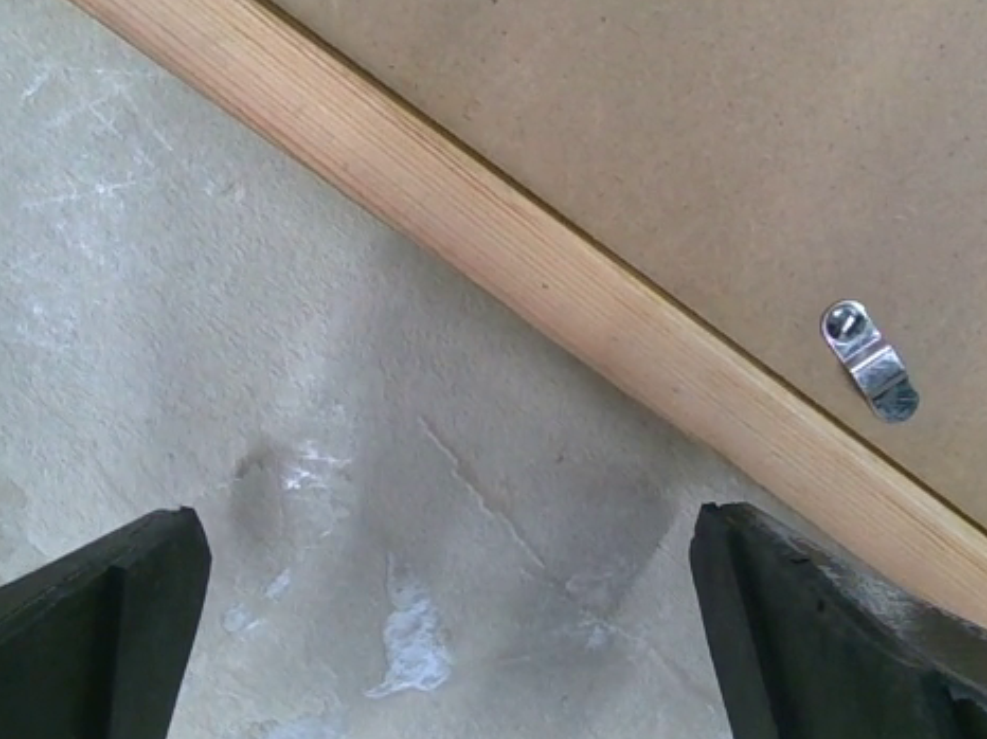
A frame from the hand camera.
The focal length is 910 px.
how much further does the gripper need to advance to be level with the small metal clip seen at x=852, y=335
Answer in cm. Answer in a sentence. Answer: To be level with the small metal clip seen at x=852, y=335, the gripper must still advance 2.1cm.
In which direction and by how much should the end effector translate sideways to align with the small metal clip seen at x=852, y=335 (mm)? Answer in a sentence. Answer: The sideways correction needed to align the end effector with the small metal clip seen at x=852, y=335 is 64mm to the right.
